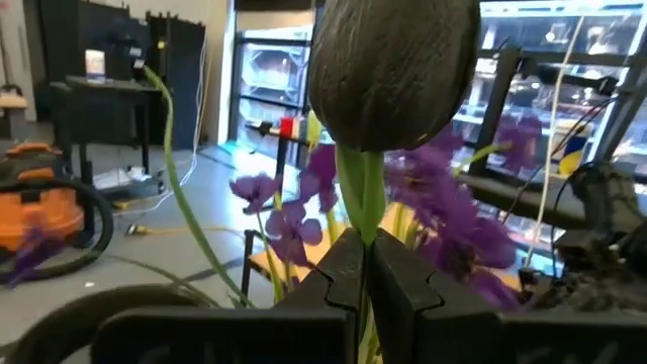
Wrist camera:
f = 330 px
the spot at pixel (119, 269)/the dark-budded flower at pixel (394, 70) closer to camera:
The dark-budded flower at pixel (394, 70)
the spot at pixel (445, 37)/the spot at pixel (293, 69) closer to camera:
The spot at pixel (445, 37)
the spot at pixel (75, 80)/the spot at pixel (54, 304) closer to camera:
The spot at pixel (54, 304)
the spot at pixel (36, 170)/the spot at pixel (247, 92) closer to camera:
The spot at pixel (36, 170)
